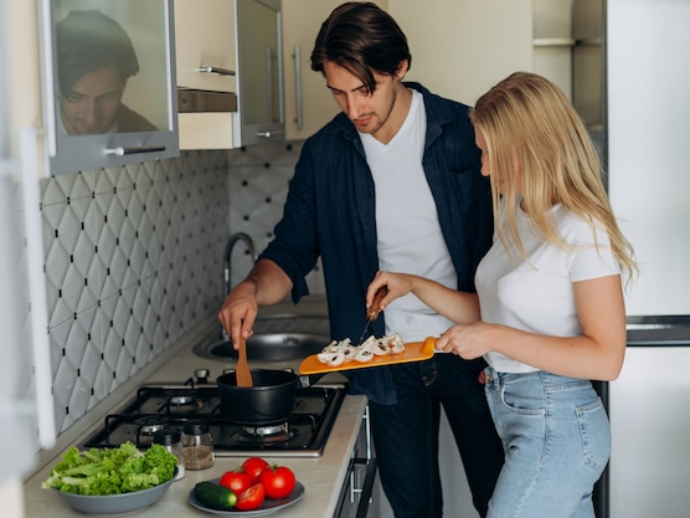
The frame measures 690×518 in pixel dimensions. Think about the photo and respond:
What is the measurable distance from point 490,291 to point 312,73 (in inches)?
44.2

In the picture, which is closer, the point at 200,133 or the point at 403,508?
the point at 200,133

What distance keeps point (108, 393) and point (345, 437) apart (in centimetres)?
61

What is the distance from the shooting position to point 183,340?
2978 mm

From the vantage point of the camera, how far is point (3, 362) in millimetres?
794

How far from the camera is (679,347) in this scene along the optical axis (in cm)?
265

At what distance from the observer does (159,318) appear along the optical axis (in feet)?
9.09

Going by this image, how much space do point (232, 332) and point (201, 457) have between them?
37cm

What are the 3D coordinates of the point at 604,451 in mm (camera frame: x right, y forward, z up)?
(492, 1934, -364)

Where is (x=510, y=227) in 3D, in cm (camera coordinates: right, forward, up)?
(32, 198, 6)

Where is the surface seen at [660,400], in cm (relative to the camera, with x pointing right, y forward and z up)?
(83, 268, -37)

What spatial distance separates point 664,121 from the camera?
2594mm

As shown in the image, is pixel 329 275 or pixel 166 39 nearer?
pixel 166 39

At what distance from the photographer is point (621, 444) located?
8.84ft

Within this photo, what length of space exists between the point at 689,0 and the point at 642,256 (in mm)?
649

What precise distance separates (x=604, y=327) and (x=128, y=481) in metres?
0.85

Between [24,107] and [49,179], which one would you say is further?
[49,179]

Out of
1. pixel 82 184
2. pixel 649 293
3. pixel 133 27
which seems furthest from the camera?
pixel 649 293

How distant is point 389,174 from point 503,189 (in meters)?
0.50

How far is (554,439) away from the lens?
1.91m

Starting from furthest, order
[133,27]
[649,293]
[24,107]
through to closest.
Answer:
[649,293]
[133,27]
[24,107]

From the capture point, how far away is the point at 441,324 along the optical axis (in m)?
2.36

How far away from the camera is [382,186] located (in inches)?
93.8
